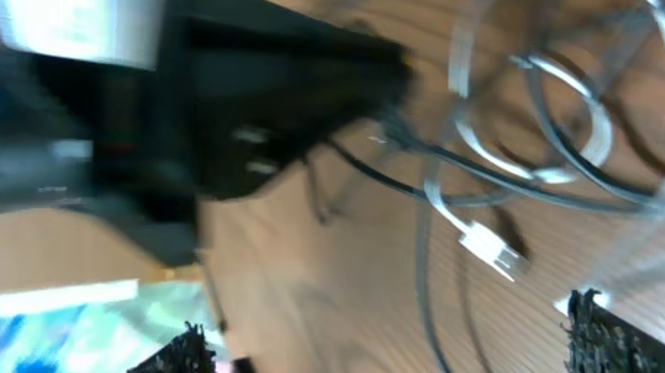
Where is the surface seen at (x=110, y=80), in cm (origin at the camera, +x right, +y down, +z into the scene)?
(-5.9, -2.8, 13.1)

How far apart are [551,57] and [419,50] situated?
0.095 meters

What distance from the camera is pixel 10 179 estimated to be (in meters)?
0.155

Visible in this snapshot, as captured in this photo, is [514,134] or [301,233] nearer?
[514,134]

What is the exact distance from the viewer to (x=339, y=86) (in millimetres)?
159

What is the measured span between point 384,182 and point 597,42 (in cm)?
16.4

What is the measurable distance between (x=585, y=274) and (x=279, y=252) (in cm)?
35.9

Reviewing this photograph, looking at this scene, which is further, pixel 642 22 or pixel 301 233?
pixel 301 233

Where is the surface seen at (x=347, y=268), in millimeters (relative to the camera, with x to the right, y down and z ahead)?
(13, 63, 364)

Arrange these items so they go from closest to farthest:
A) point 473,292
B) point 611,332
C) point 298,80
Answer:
point 611,332 < point 298,80 < point 473,292

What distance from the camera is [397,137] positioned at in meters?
0.296

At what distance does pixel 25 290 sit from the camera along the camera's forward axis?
84.2cm

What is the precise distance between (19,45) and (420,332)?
0.241 meters

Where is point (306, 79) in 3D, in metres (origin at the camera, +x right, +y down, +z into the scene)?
(-0.008, -0.034, 0.154)

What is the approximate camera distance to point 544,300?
0.648 feet

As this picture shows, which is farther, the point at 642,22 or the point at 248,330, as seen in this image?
the point at 248,330

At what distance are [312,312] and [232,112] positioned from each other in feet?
1.017

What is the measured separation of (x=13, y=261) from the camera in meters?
0.818

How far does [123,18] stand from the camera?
0.106 meters

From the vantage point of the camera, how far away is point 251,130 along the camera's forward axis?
6.22 inches

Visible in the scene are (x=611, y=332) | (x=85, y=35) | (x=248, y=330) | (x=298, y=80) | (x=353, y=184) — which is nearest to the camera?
(x=611, y=332)

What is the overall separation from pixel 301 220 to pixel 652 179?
1.062 feet

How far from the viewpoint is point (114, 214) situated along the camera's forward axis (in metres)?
0.135
